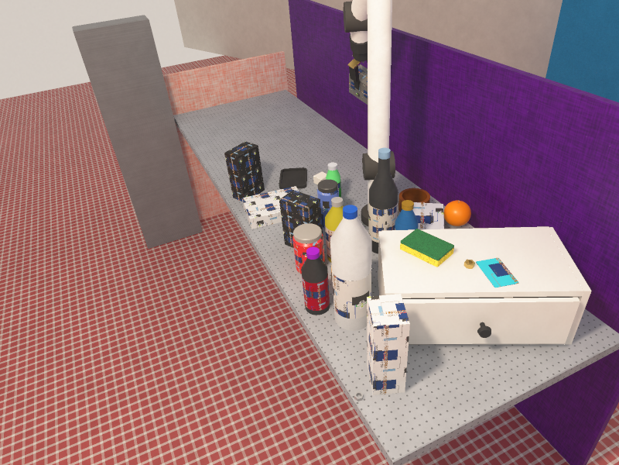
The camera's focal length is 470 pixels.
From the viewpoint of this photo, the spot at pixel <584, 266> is one hundred sixteen centimetres away.
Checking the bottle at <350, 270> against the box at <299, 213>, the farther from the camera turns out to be the box.
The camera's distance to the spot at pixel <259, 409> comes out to one hundred sixty-six centimetres.
